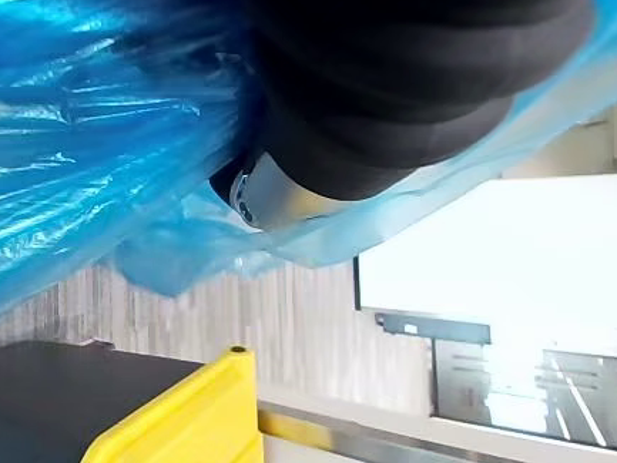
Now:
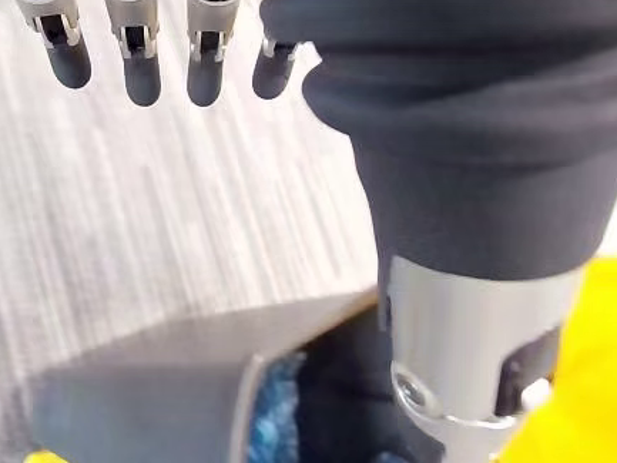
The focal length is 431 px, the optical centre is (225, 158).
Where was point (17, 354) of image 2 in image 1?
out of view
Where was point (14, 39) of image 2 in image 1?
out of view
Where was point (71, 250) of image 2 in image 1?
out of view
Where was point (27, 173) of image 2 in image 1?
out of view
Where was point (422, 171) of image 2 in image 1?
on the gripper
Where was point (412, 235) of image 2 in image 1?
on the gripper
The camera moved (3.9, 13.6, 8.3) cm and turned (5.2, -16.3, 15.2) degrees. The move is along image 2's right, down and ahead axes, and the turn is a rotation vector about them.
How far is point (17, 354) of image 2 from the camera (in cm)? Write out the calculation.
Match in image 1: out of view, so can't triangulate
Estimated depth ≈ 50.0 cm
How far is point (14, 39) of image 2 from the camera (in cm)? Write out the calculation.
Match in image 1: out of view, so can't triangulate
Estimated depth ≈ 61.0 cm
